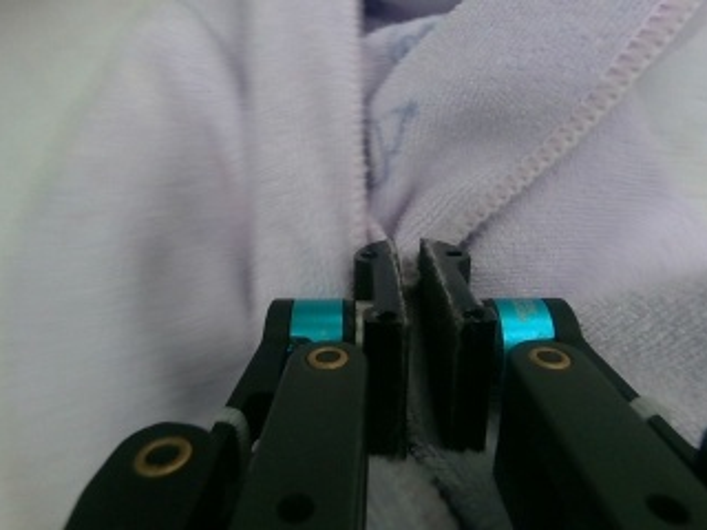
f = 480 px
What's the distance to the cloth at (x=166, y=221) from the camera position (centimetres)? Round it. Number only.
15
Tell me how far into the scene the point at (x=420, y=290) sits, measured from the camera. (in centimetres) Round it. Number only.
10
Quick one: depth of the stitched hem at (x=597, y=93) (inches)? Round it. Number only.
4
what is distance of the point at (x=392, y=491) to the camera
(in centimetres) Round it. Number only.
9
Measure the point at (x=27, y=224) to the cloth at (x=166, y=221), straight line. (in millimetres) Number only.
57
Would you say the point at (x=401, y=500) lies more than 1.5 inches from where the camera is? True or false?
True
